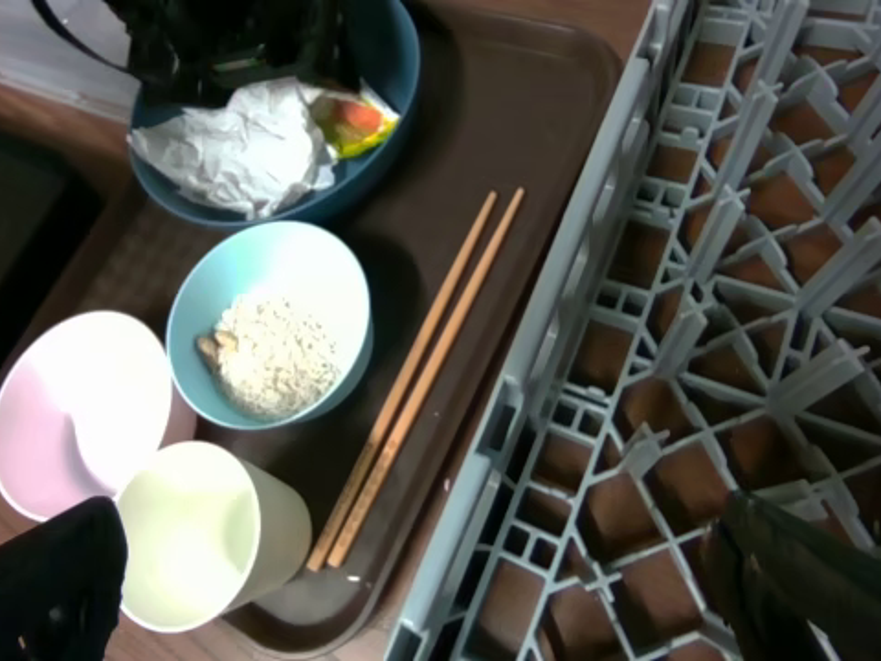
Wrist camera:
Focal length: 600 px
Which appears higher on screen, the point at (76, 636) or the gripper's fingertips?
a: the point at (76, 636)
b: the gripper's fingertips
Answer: b
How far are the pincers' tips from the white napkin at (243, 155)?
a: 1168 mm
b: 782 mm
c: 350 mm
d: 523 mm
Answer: c
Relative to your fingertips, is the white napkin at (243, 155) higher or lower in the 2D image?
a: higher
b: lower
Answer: a
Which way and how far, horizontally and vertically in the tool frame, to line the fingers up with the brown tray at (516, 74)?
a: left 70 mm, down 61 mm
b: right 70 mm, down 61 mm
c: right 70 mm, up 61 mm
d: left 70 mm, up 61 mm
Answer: c
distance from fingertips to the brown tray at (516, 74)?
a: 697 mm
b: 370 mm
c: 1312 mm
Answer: b
